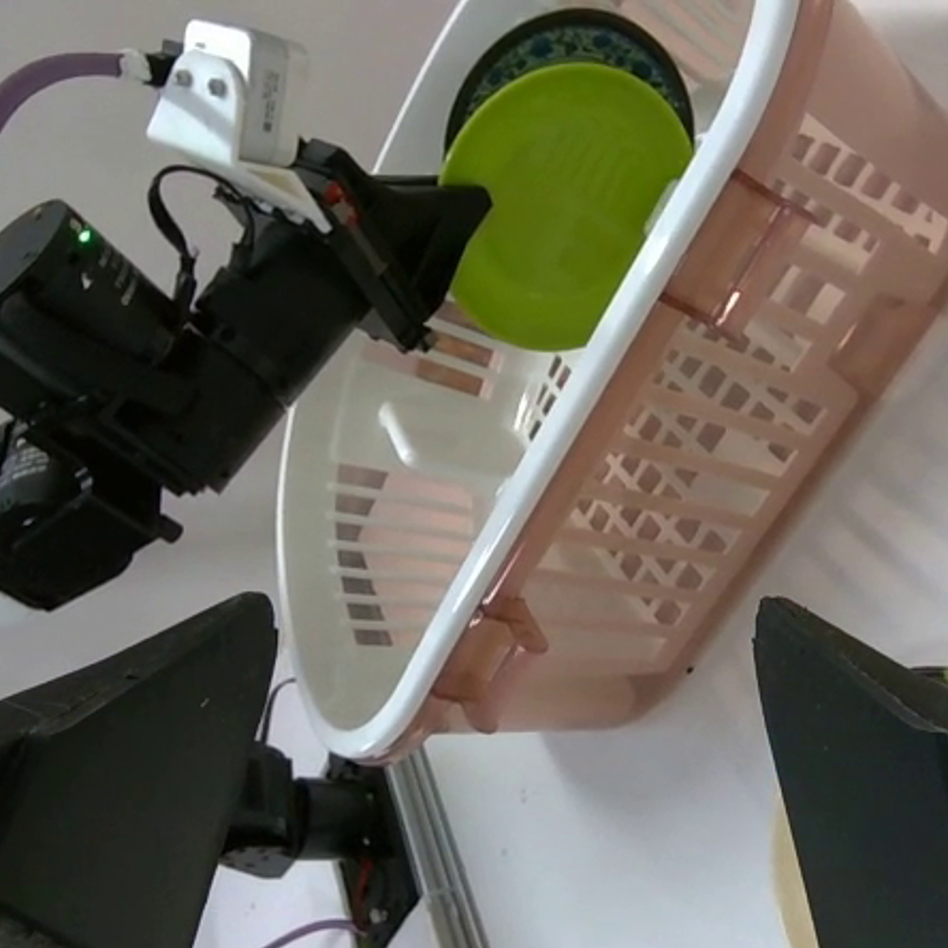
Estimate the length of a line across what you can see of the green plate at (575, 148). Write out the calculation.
True size ~ 14.3 cm
Edges: (476, 320), (618, 69)
Size in the image = sqrt((618 - 476)**2 + (320 - 69)**2) = 288 px
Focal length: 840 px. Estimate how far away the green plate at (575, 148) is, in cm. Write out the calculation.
Depth = focal length * true size / size in the image = 840 * 14.3 / 288 = 41.7 cm
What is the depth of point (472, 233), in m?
0.425
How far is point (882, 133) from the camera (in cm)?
29.7
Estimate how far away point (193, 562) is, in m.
0.833
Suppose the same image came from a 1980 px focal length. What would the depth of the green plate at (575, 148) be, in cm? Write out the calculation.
Depth = focal length * true size / size in the image = 1980 * 14.3 / 288 = 98.3 cm
